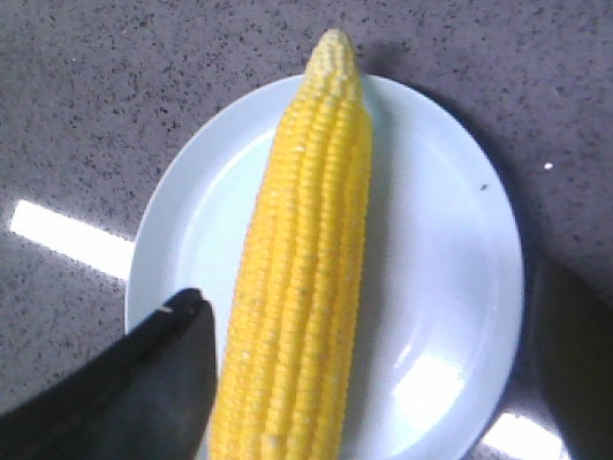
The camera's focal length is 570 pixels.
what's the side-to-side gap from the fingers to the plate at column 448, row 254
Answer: Right by 2.9 centimeters
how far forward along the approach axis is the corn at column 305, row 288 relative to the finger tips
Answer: Around 7.7 centimeters
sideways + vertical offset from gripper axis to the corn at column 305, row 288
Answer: Left by 2.5 centimeters, down by 4.0 centimeters
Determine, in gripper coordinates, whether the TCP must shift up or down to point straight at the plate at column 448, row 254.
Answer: Down
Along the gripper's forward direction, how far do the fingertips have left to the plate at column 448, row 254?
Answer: Around 10.2 centimeters
